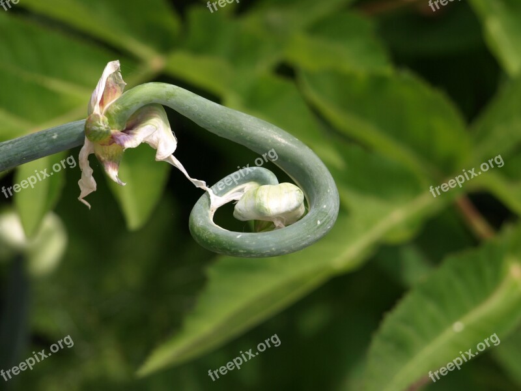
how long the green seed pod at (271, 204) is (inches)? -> My estimate is 0.8 in.
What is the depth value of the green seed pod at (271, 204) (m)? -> It's about 0.281 m away.
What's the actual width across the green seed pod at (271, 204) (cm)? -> About 1.2 cm across.
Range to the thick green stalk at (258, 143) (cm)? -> It's roughly 26.4 cm from the lens.
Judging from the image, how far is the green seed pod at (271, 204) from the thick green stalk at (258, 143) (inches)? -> roughly 0.9 in
